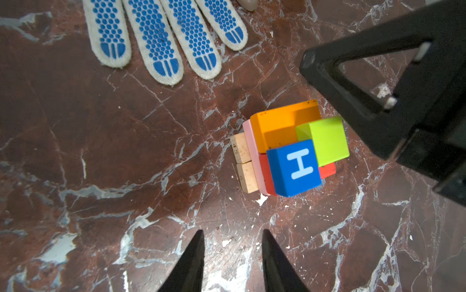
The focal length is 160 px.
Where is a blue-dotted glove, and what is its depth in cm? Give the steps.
Position in the image: (146, 12)
Edges: (90, 42), (245, 42)
Span in the image = 245 - 90 = 155 px
True span ~ 12.9 cm
Depth = focal length * true span / span in the image = 160 * 12.9 / 155 = 13.3 cm
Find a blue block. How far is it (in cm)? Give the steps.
Position in the image: (292, 159)
Edges: (289, 145), (300, 193)
Span in the image = sqrt((300 - 289)**2 + (193 - 145)**2) = 49 px
True span ~ 3.0 cm
Depth = focal length * true span / span in the image = 160 * 3.0 / 49 = 9.8 cm
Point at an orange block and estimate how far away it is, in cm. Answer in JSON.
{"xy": [274, 124], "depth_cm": 12.1}
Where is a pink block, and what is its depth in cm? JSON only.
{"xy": [254, 154], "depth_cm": 13.6}
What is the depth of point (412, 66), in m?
0.074
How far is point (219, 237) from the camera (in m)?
0.146
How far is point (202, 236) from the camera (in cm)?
8.8
